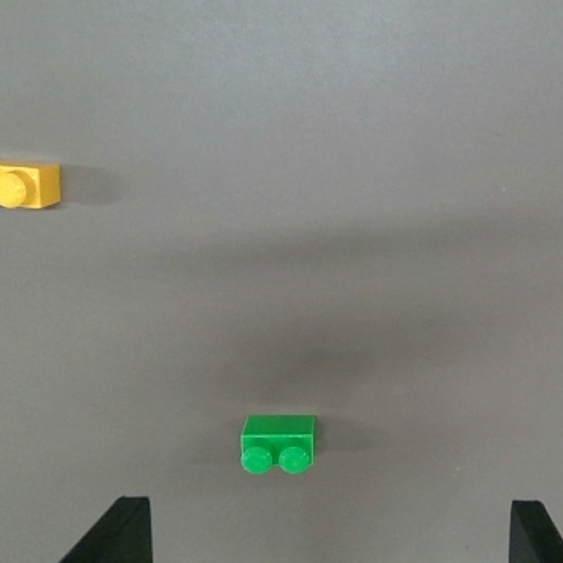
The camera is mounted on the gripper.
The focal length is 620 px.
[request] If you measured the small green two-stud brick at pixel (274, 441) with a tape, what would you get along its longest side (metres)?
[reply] 0.064 meters
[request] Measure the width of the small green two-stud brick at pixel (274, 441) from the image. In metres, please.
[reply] 0.044 meters
